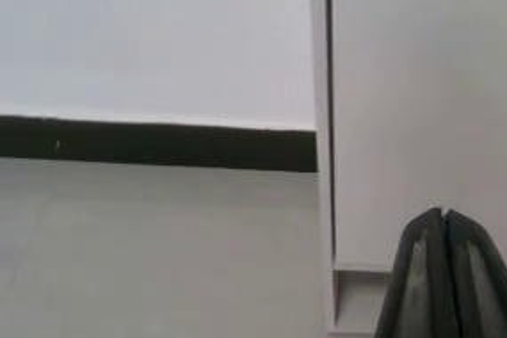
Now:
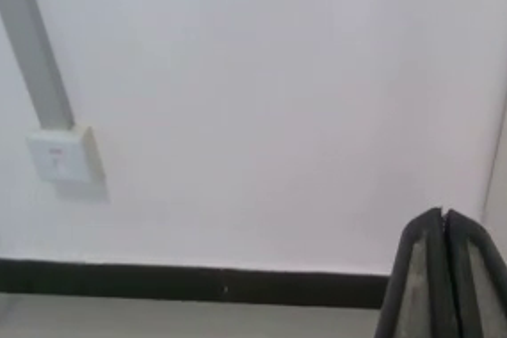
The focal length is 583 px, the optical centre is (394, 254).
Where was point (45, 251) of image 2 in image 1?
out of view
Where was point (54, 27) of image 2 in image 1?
out of view
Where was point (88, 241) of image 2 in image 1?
out of view
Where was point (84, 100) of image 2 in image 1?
out of view
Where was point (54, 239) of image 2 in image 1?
out of view
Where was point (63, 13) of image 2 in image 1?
out of view
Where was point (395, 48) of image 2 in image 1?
out of view
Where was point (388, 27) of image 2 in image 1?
out of view
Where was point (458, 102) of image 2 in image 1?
out of view
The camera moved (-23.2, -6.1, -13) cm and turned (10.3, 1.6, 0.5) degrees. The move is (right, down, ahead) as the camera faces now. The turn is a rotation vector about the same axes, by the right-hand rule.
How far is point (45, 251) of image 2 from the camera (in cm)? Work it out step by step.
Same point in image 1: out of view, so can't triangulate
Depth ≈ 87.9 cm
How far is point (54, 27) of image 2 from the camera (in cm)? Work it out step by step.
Same point in image 1: out of view, so can't triangulate
Depth ≈ 67.9 cm
